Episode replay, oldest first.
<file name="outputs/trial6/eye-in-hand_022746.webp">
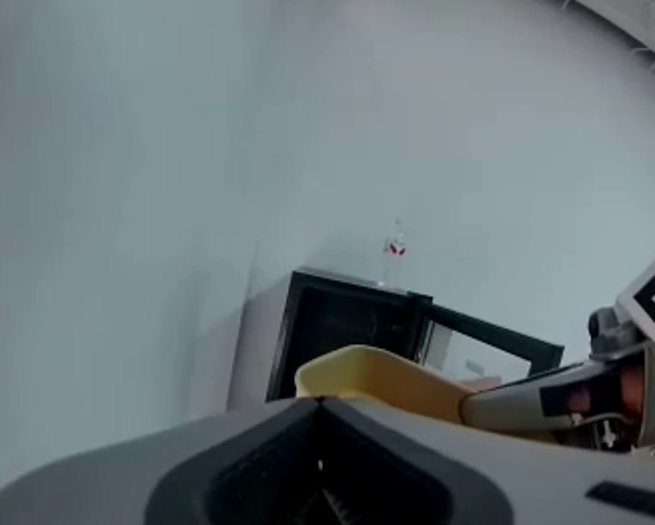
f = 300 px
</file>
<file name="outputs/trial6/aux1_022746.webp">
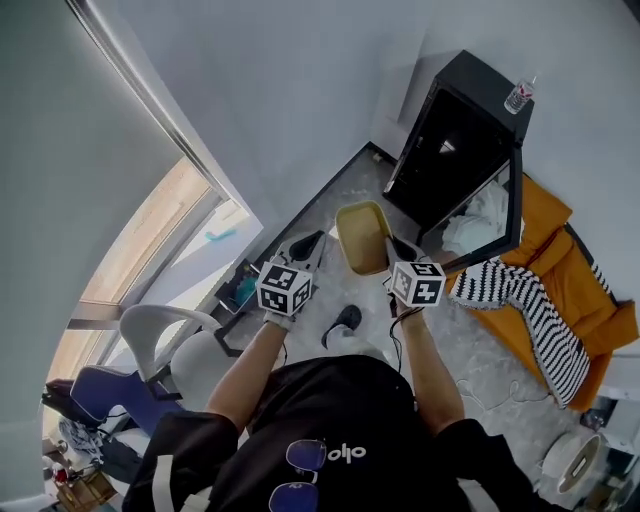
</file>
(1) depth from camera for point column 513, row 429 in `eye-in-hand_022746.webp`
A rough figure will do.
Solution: 170 mm
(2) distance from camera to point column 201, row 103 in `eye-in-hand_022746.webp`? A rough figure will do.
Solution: 693 mm
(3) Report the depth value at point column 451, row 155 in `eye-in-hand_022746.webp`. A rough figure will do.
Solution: 1153 mm
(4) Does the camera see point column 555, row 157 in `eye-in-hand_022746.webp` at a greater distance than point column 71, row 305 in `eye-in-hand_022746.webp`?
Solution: yep
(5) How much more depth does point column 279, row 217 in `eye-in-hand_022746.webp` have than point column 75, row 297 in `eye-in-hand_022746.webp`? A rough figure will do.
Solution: 732 mm
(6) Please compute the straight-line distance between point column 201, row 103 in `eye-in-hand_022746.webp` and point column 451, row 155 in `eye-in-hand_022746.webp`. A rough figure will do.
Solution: 955 mm
